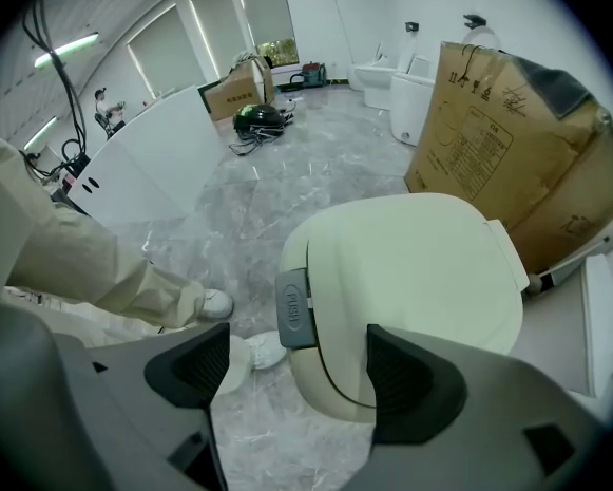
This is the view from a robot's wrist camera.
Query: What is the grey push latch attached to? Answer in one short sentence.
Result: The grey latch is on the front edge of the pale object with the rounded lid.
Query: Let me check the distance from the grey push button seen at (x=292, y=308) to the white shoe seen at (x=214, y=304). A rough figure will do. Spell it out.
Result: Four hundred seventy-three millimetres.
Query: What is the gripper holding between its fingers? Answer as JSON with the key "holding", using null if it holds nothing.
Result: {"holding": null}
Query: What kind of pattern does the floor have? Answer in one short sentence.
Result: The floor has a grey marbled pattern with pale veins.
